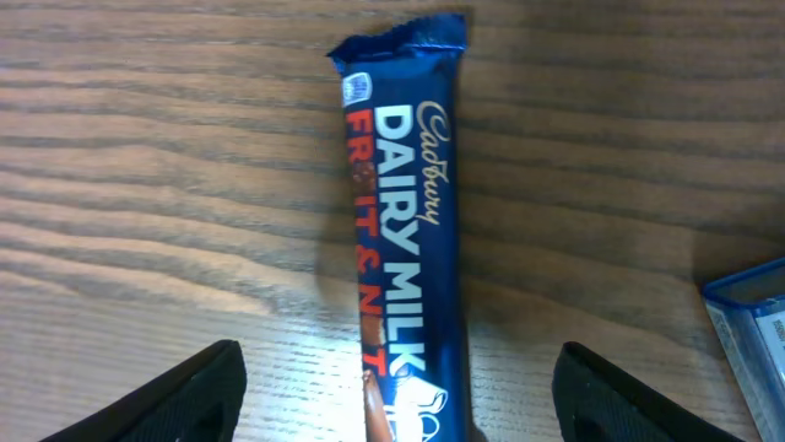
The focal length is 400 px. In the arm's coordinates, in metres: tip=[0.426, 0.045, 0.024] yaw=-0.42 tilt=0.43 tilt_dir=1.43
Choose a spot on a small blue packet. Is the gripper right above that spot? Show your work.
Small blue packet: at (745, 296)
Where the gripper would land: (398, 342)
Gap right in the picture ≈ 0.088 m
Gap up in the picture ≈ 0.015 m
Picture right, in the arm's axes = (cos(yaw), sin(yaw)) = (cos(-0.42), sin(-0.42)) = (0.913, -0.408)
Picture up, in the arm's axes = (-sin(yaw), cos(yaw)) = (0.408, 0.913)
Move = gap right * picture right + gap up * picture up = 0.088 * (0.913, -0.408) + 0.015 * (0.408, 0.913) = (0.086, -0.022) m
New position = tip + move = (0.426, 0.045) + (0.086, -0.022) = (0.512, 0.023) m
Length of the move = sqrt(0.086^2 + (-0.022)^2) = 0.089 m
Lined up (within 0.02 m)? 0.089 >= 0.02, so no
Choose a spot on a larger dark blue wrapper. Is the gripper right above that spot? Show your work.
Larger dark blue wrapper: at (396, 65)
Where the gripper would land: (398, 342)
Gap right in the picture ≈ -0.002 m
Gap up in the picture ≈ 0.075 m
Picture right, in the arm's axes = (cos(yaw), sin(yaw)) = (cos(-0.42), sin(-0.42)) = (0.913, -0.408)
Picture up, in the arm's axes = (-sin(yaw), cos(yaw)) = (0.408, 0.913)
Move = gap right * picture right + gap up * picture up = -0.002 * (0.913, -0.408) + 0.075 * (0.408, 0.913) = (0.029, 0.069) m
New position = tip + move = (0.426, 0.045) + (0.029, 0.069) = (0.455, 0.114) m
Length of the move = sqrt(0.029^2 + 0.069^2) = 0.075 m
Lined up (within 0.02 m)? 0.075 >= 0.02, so no
